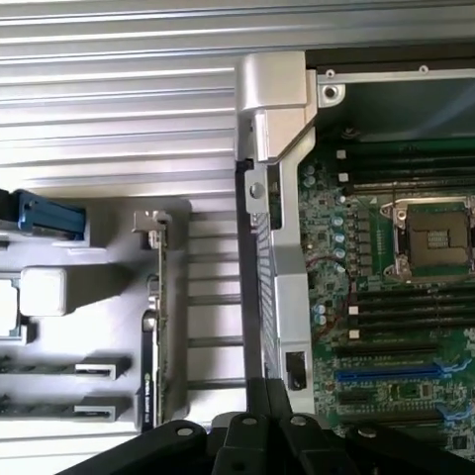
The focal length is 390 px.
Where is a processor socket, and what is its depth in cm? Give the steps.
Pixel: (439, 237)
Opposite edges: (434, 198), (438, 280)
Size in the image = sqrt((438 - 434)^2 + (280 - 198)^2) = 82 px
True size: about 7.5 cm
Distance = focal length * true size / size in the image = 390 * 7.5 / 82 = 35.7 cm
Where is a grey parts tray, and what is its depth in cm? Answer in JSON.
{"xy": [103, 331], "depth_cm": 36.1}
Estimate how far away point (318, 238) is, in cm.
35.4
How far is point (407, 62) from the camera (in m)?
0.206
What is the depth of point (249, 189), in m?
0.219
